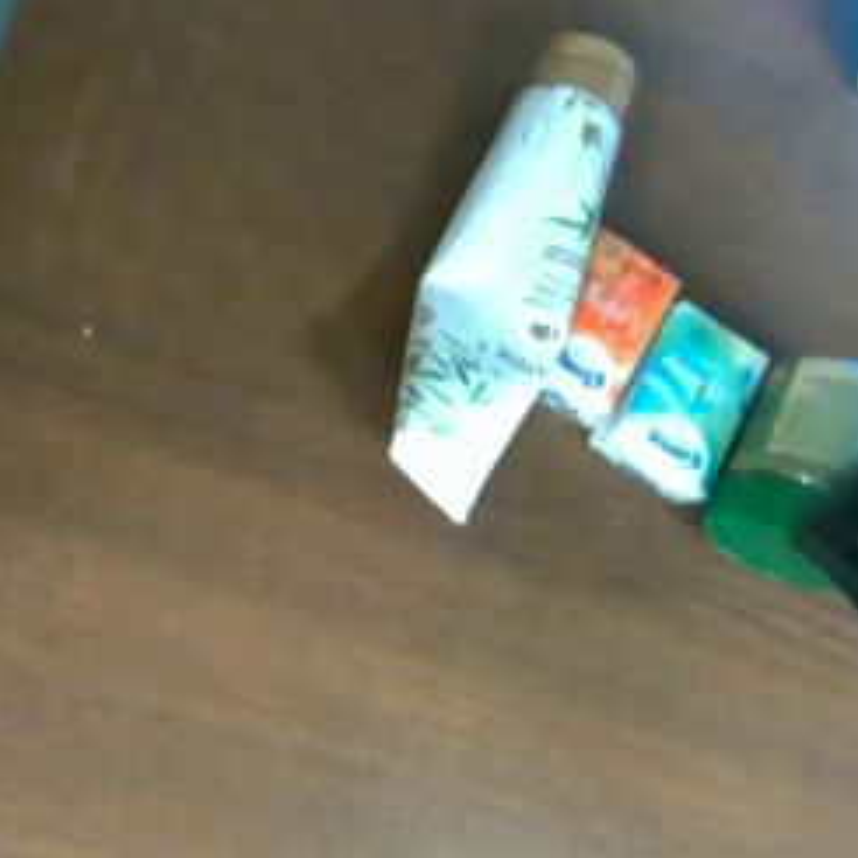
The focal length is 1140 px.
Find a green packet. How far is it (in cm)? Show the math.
Pixel: (670, 432)
Edge pixels: (643, 478), (731, 335)
Apparent span = √((731 − 643)² + (478 − 335)²) = 168 px
Real span ≈ 7.5 cm
Distance from the camera = focal length × real span / apparent span = 1140 × 7.5 / 168 = 50.9 cm
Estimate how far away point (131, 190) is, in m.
0.48
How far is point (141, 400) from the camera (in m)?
0.47
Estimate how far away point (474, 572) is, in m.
0.49
